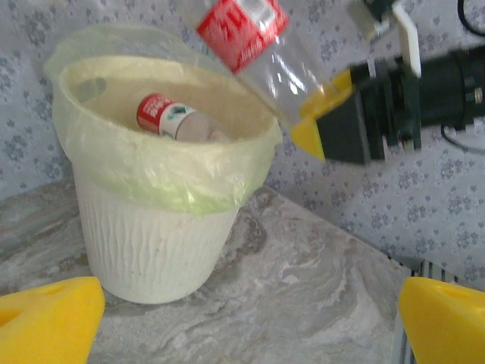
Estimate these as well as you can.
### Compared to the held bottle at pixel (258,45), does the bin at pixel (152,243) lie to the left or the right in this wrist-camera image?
left

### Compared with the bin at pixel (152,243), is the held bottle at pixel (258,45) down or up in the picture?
up

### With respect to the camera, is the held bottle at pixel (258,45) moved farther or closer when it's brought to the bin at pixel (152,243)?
farther

